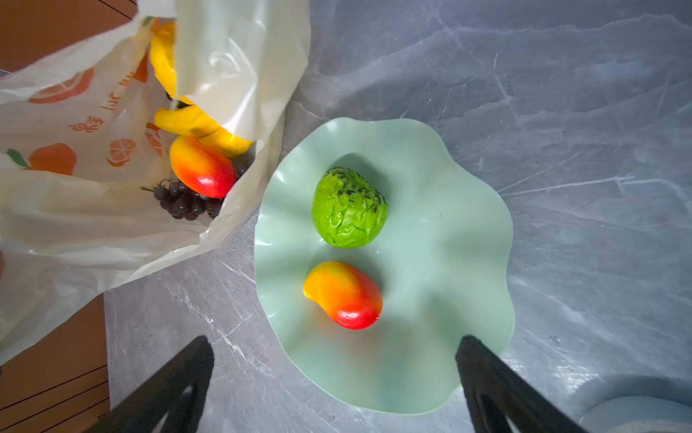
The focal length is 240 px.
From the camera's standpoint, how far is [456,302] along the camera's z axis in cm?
19.7

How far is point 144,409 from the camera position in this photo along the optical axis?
61mm

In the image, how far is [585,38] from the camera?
0.18 metres

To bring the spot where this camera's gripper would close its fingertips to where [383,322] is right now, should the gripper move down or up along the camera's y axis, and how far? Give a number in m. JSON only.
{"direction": "down", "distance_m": 0.054}

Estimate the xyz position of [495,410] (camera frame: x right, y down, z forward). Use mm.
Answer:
(52, 62, 80)

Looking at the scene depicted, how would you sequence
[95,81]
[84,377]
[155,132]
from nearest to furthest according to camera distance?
[95,81] < [155,132] < [84,377]

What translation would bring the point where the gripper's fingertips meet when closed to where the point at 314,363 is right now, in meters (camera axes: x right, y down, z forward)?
(-0.021, 0.082, 0.130)

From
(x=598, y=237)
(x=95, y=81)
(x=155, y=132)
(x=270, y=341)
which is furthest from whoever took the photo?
(x=155, y=132)

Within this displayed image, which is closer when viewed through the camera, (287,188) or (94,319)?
(287,188)

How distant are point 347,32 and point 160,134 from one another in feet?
1.07

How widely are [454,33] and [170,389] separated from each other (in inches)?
11.85

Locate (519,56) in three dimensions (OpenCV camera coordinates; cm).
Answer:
(15.3, -12.0, 20.4)

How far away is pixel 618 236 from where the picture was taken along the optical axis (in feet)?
0.57

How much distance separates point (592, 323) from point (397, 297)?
0.14 metres

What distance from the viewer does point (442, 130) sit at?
0.23 meters

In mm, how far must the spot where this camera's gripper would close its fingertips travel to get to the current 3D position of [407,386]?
140

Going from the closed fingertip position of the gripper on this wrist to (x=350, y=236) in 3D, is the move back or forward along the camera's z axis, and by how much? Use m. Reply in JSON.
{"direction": "forward", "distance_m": 0.114}

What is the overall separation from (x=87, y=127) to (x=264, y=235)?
243 millimetres

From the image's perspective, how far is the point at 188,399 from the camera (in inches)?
3.12

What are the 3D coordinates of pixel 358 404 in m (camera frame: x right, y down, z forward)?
(0.017, 0.147, 0.196)

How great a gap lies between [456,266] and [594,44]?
0.19 metres

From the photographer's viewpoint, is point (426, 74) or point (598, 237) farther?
point (426, 74)

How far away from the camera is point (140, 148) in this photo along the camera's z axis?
352 millimetres

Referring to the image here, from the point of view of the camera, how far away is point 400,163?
218 millimetres

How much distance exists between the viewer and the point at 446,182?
177 mm

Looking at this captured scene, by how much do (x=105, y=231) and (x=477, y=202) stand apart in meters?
0.36
